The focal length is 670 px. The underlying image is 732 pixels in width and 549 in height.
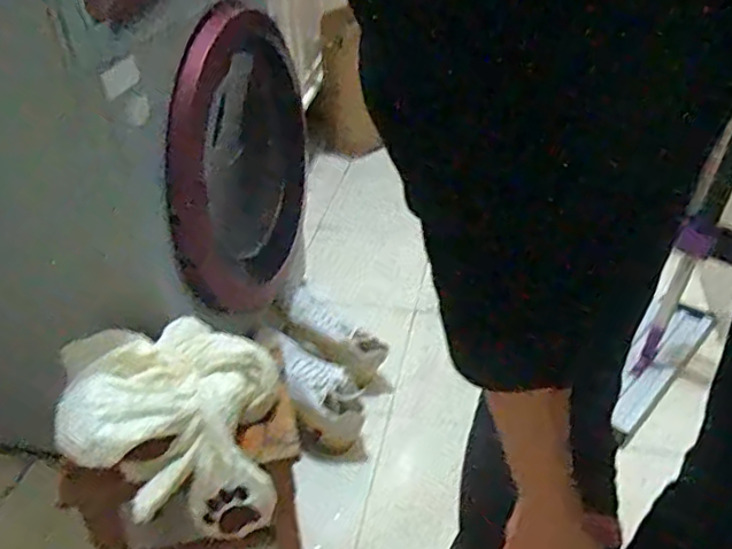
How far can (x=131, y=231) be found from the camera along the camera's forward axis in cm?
94.4

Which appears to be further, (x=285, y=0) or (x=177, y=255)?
(x=285, y=0)

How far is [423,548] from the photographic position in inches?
41.05

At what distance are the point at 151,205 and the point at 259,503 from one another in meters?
0.445

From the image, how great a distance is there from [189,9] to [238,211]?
13.52 inches

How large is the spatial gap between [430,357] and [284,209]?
40.8cm

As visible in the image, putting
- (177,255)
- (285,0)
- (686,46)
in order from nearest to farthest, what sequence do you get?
(686,46)
(177,255)
(285,0)

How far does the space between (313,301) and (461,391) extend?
337mm

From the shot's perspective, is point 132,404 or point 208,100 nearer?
point 132,404

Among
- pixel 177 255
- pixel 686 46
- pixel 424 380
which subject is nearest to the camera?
pixel 686 46

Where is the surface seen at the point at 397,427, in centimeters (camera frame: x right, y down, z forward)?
(5.6, 28.4, 125.2)

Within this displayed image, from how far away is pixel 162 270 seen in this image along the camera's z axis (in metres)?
0.993

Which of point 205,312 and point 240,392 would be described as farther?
point 205,312

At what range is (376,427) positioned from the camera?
1.233 m

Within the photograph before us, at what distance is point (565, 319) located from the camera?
0.481 metres

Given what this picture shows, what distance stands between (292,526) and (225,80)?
68.4cm

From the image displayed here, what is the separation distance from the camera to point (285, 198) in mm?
1245

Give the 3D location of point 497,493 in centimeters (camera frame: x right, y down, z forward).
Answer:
(14.0, 23.6, 73.5)

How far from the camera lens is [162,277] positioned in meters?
0.997

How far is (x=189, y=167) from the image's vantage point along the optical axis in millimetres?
949

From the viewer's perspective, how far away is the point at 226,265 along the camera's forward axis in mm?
1111

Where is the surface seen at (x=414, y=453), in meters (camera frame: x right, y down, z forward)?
(0.087, 0.325, 1.231)

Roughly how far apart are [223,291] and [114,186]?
0.269 meters
